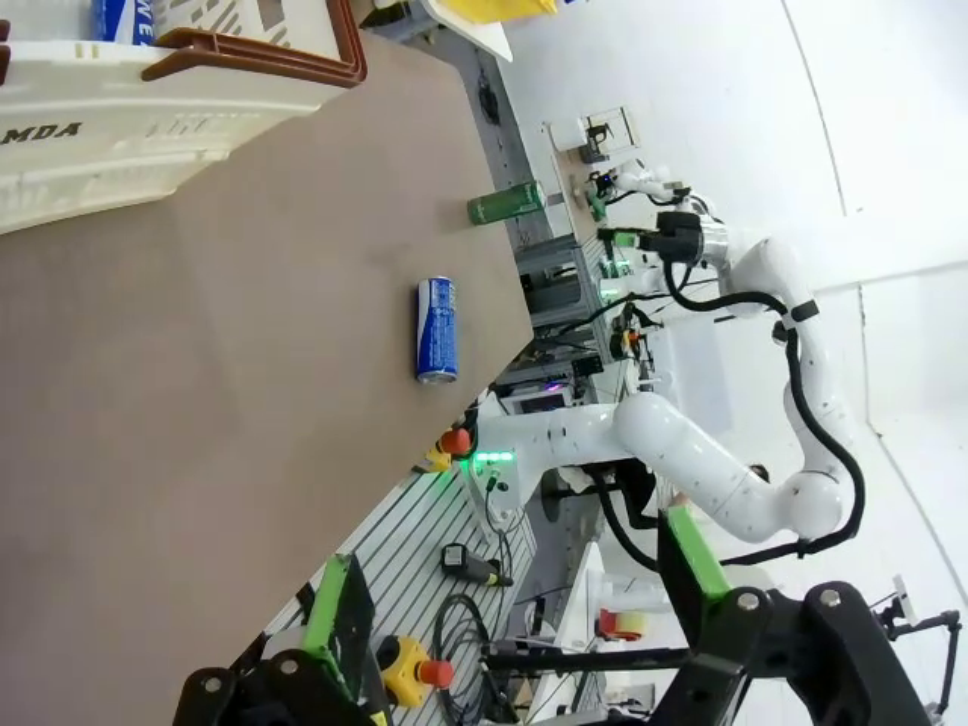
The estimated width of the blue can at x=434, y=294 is 49 mm.
